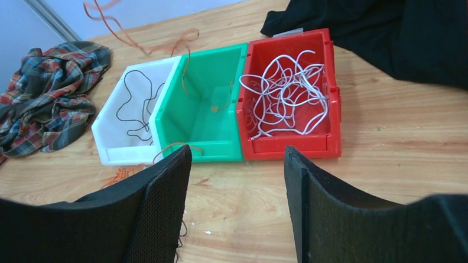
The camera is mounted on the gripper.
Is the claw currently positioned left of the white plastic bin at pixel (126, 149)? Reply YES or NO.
NO

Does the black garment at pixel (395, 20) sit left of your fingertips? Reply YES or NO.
NO

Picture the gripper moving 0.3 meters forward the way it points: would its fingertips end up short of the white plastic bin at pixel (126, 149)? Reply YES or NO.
NO

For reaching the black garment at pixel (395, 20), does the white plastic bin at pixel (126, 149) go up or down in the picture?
up

